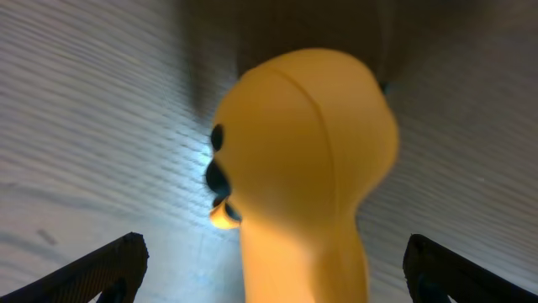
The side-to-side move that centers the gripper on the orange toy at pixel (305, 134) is 10 millimetres right.
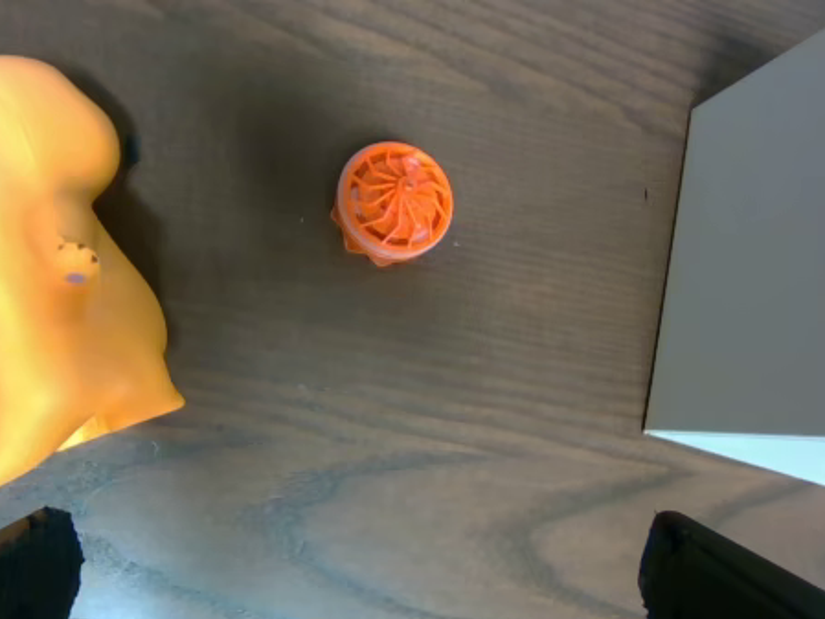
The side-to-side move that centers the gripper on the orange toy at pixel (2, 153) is 111 millimetres left.
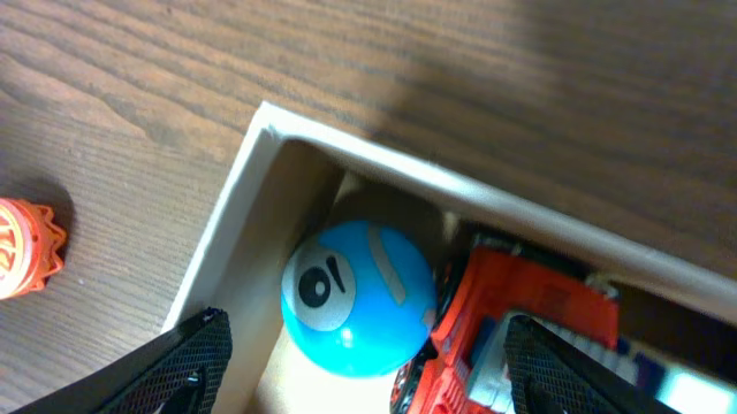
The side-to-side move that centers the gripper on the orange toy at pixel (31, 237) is 162 millimetres left.
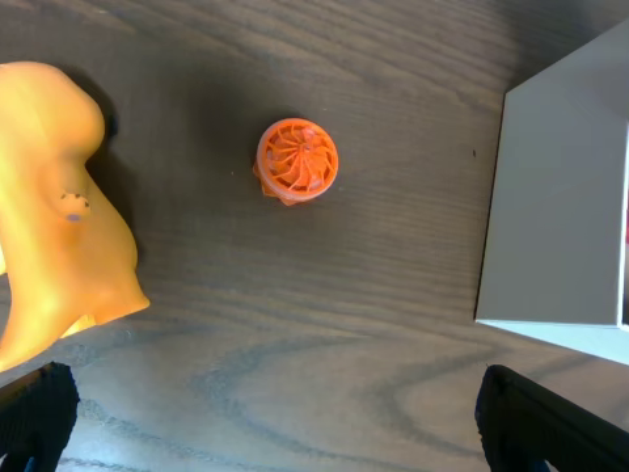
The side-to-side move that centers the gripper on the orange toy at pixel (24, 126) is 112 millimetres left.
